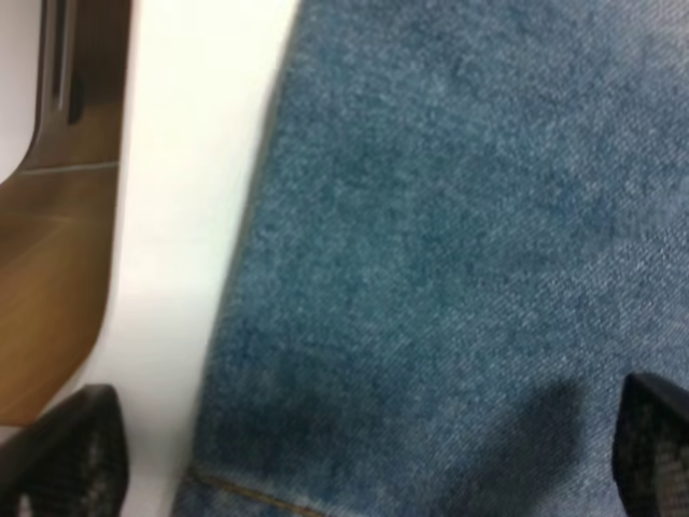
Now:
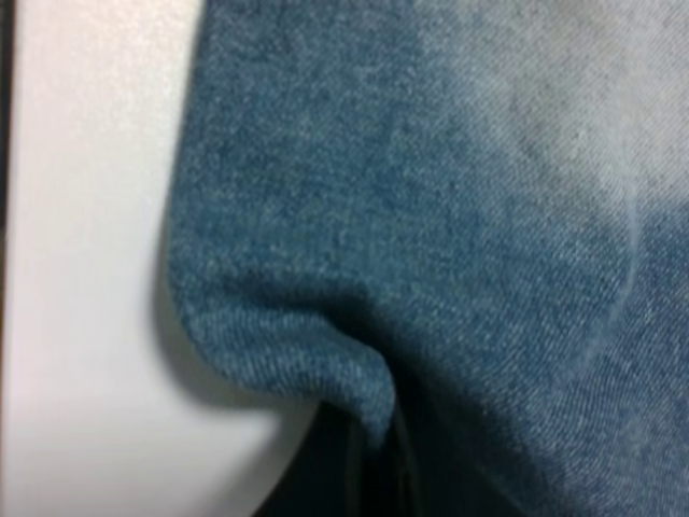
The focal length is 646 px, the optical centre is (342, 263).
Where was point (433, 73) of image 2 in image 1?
out of view
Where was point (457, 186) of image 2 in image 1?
[596, 17]
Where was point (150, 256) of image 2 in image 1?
[276, 66]
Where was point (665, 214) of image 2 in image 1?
out of view
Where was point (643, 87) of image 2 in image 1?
out of view
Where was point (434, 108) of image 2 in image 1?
out of view
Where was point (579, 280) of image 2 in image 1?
out of view
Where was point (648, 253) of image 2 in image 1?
out of view
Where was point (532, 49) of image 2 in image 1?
out of view
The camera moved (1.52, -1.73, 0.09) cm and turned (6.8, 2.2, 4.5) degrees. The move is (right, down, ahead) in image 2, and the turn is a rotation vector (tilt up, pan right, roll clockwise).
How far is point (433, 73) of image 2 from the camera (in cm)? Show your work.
Same point in image 1: out of view, so can't triangulate
Estimated depth ≈ 11.3 cm
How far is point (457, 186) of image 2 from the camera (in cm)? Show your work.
Same point in image 1: (596, 17)
Lens distortion: small
Without the rotation = (596, 17) rotated by (-6.8, -2.2, -4.5) degrees = (543, 87)
Parallax in y = 87 − 186 = -99 px
Pixels from centre = 87 − 263 = -176 px
Depth = (focal length × move down − pixels from centre × move ahead) / parallax = (646 × (-1.73) − (-176) × 0.09) / (-99) = (-1117.58 − (-15.84)) / (-99) = -1101.74 / (-99) = 11.1 cm
